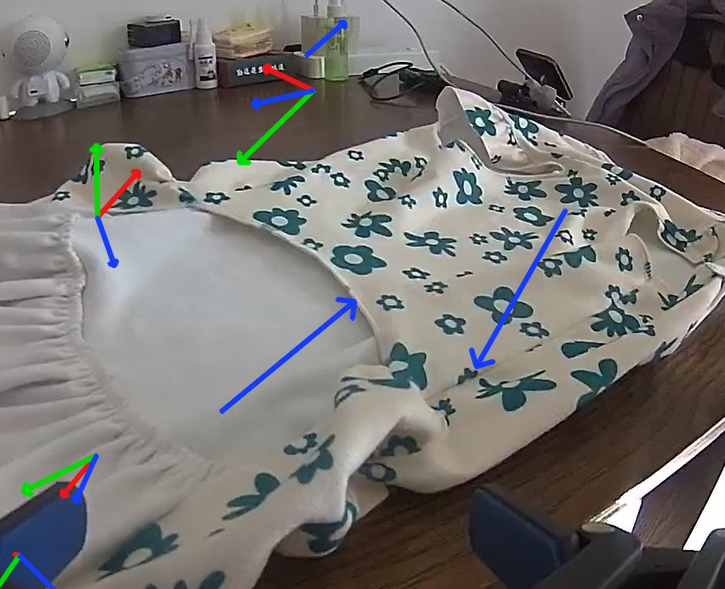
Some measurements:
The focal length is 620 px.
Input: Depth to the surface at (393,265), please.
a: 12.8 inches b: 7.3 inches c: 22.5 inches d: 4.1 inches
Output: a
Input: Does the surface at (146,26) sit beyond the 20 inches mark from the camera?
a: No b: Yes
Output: b
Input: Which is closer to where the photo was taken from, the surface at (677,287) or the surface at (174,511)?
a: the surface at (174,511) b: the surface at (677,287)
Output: a
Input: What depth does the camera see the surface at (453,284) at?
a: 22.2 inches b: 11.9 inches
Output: b
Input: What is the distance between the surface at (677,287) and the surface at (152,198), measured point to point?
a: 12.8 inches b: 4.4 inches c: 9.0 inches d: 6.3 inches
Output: a
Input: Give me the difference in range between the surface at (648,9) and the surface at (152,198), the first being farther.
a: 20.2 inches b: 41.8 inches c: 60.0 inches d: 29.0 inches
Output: a
